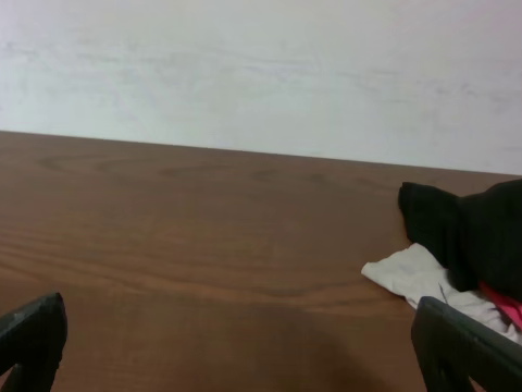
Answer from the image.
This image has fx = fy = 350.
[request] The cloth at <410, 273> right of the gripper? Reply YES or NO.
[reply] YES
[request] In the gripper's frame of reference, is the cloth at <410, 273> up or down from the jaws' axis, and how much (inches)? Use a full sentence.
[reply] The up/down offset of the cloth at <410, 273> from the tool axis, in the end effector's frame, is 5.9 inches down.
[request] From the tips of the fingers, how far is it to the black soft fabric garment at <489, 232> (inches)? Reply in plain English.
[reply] Straight-line range from the fingertips to the black soft fabric garment at <489, 232>: 12.1 inches.
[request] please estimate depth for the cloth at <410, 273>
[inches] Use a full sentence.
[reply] Seen from the camera, the cloth at <410, 273> lies at a depth of 14.0 inches.
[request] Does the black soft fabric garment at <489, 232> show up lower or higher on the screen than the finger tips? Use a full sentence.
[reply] The black soft fabric garment at <489, 232> is higher in the frame.
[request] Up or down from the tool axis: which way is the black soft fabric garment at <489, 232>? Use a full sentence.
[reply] In gripper coordinates, pointing straight at the black soft fabric garment at <489, 232> requires the gripper to move down.
